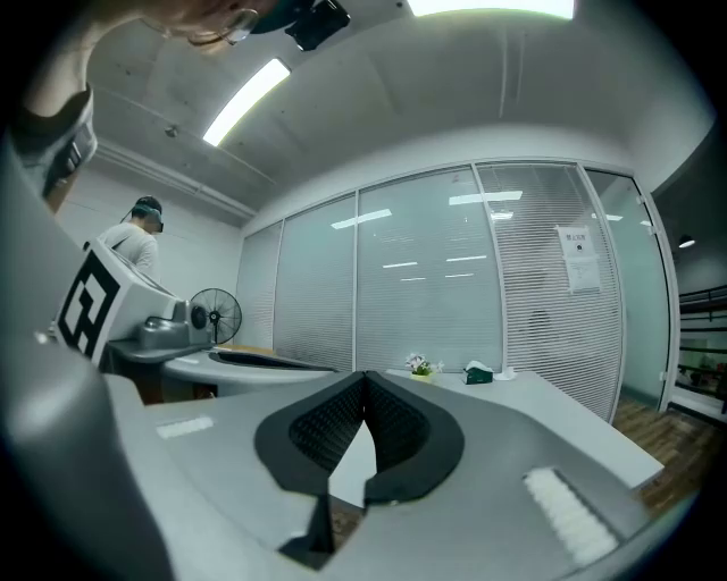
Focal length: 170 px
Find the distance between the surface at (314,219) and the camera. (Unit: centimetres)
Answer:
~177.8 centimetres
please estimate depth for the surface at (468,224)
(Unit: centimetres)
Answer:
~110.8 centimetres
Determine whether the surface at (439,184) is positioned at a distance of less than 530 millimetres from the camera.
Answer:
no
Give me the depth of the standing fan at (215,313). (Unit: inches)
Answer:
~73.3 inches
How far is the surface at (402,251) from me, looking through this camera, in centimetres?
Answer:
~129.4 centimetres
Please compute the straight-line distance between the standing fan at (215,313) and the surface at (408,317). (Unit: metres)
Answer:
~2.437 metres
